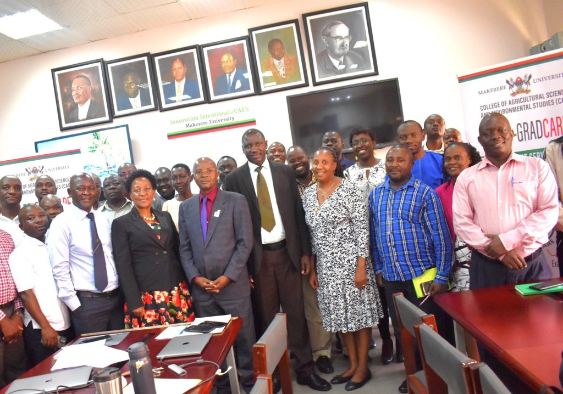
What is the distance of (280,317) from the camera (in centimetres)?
179

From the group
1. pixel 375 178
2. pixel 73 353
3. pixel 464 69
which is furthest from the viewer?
pixel 464 69

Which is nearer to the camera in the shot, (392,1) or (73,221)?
(73,221)

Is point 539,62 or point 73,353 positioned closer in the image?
point 73,353

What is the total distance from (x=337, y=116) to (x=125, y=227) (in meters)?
3.55

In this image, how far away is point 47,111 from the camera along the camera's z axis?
242 inches

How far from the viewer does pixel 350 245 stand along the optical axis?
295cm

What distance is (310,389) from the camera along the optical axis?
9.85 ft

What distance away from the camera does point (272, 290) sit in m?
3.08

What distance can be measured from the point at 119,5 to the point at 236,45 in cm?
146

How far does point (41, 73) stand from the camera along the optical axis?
612 cm

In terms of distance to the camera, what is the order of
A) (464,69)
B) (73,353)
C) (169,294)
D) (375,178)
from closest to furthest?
(73,353) → (169,294) → (375,178) → (464,69)

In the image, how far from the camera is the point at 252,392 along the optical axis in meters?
1.20

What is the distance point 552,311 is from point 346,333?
155 centimetres

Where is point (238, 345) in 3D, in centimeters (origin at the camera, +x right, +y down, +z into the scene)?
(-28, 96, 279)

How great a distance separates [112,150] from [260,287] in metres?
3.65

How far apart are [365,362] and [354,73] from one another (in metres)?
3.76

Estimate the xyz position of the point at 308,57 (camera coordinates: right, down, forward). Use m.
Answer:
(0.35, -1.82, 5.62)

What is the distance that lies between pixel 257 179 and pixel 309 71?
9.62 feet

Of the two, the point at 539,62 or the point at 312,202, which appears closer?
the point at 312,202

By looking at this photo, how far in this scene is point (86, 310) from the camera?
2717 millimetres

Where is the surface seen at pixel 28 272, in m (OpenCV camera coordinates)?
(-1.56, 0.47, 2.66)

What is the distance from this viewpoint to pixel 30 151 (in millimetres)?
6219
